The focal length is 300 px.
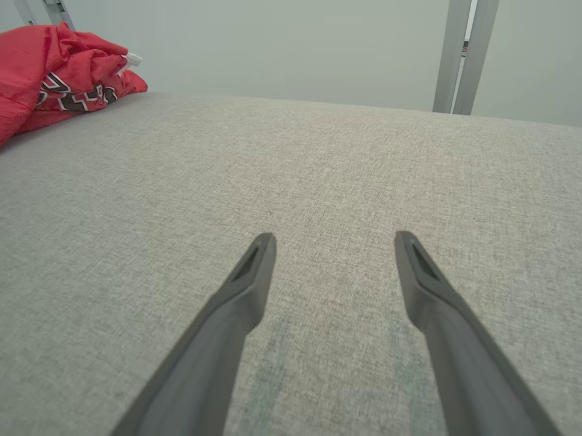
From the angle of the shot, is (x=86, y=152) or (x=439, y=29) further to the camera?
(x=439, y=29)

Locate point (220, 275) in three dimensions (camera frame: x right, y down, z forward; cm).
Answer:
(-3.4, 2.9, 15.4)

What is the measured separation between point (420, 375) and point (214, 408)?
0.253 ft

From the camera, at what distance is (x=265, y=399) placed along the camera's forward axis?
0.357 feet

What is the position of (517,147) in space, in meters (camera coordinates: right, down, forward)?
(0.181, -0.057, 0.219)

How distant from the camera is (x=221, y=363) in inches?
2.66

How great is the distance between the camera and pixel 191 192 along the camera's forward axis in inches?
8.45

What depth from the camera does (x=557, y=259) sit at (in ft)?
0.426

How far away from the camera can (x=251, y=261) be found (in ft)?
0.314

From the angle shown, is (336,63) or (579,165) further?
(336,63)

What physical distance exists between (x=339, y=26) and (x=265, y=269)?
0.619 meters

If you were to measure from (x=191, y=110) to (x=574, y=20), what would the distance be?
0.587 metres

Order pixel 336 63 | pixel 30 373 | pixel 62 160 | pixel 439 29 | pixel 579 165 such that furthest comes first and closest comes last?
pixel 336 63, pixel 439 29, pixel 62 160, pixel 579 165, pixel 30 373

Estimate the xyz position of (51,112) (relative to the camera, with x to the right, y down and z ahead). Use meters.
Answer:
(-0.290, -0.128, 0.384)

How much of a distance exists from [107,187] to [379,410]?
0.767 feet

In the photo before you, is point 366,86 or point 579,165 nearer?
point 579,165

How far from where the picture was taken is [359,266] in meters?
0.144

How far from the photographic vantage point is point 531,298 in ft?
0.384

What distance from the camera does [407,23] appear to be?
20.13 inches

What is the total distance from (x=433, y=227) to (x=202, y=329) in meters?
0.132

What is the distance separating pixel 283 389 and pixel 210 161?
183mm

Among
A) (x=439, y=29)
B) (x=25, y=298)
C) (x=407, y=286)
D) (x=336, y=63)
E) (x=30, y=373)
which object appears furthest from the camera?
(x=336, y=63)

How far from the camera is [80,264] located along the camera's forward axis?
17.7 cm
